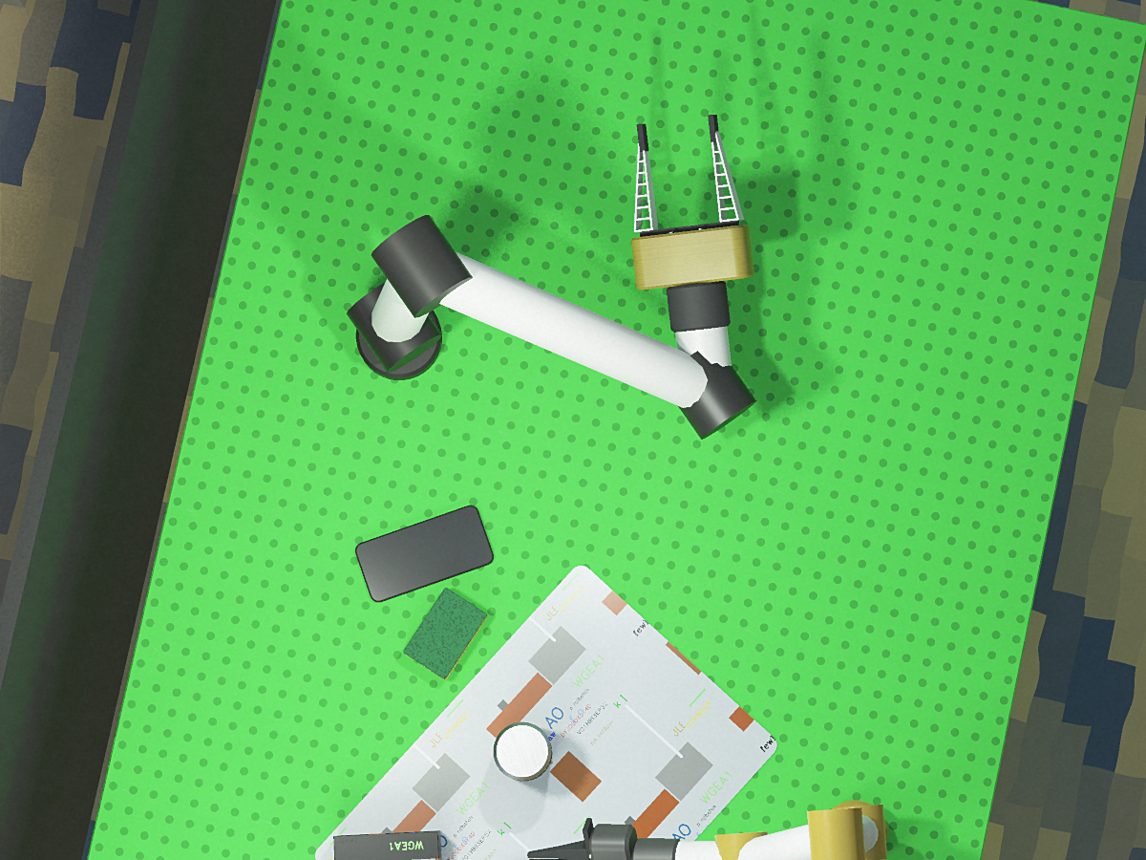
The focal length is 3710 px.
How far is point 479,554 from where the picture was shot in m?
4.33

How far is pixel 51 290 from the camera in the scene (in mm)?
5121

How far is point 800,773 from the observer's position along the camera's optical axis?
169.74 inches

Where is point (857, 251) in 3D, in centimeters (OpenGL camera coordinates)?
(33.5, 21.0, -437.3)

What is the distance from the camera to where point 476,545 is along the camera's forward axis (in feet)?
14.21

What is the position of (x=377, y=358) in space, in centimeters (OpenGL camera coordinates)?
(-22.3, 8.1, -423.0)

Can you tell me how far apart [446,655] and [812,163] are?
28.47 inches

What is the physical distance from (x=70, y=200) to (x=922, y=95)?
1.34m

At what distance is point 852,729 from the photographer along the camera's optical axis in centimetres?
431.6

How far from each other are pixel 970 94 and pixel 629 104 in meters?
0.40

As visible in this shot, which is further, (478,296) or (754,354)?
(754,354)

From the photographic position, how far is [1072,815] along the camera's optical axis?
504.4cm

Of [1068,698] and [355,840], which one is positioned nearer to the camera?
[355,840]

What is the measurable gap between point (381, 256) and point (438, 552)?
495 mm

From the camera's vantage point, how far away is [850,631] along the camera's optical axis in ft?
14.20

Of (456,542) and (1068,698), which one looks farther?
(1068,698)

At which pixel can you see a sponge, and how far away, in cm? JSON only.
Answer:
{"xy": [445, 634], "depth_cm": 429.2}

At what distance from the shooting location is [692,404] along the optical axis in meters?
4.17
